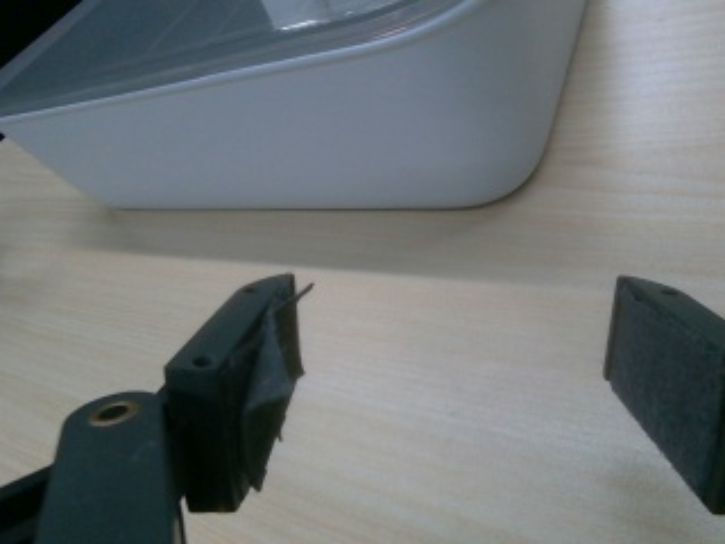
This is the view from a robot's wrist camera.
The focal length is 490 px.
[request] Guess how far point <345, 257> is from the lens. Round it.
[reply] 22 centimetres
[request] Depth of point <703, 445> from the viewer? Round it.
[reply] 7 centimetres
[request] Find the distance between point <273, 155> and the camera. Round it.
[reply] 22 centimetres
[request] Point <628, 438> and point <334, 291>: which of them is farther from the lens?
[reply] point <334, 291>
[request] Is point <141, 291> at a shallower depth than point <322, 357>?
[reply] nope
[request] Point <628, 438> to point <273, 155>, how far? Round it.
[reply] 17 centimetres
